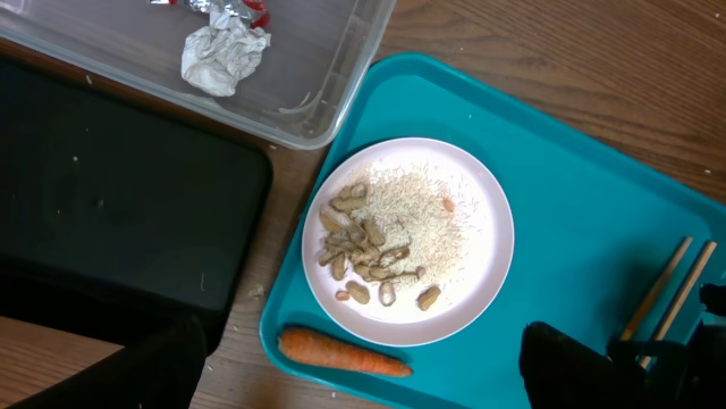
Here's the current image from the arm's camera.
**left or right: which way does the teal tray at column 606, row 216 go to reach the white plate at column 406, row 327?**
left

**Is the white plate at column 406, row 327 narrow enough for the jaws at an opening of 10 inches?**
yes

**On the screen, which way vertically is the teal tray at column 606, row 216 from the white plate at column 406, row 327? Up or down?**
up

